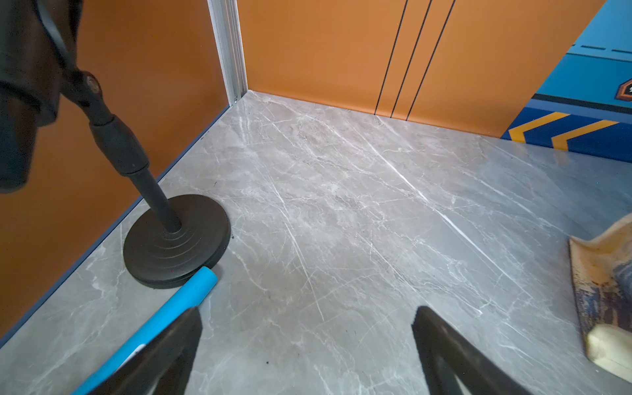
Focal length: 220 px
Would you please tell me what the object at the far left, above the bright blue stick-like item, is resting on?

A round black base

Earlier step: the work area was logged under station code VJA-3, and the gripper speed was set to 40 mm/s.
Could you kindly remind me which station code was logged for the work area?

The work area was logged under station code VJA-3.

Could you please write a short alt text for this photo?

A gripper's dark fingers reach over a grey marbled surface enclosed by orange panels, with a few items near the edges.

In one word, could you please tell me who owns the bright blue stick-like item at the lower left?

Unknown

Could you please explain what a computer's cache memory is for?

Cache memory keeps frequently used data close to the processor so that it can be reached more quickly.

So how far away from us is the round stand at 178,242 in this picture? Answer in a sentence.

From the look of it, the round stand at 178,242 is 0.243 m from the camera.

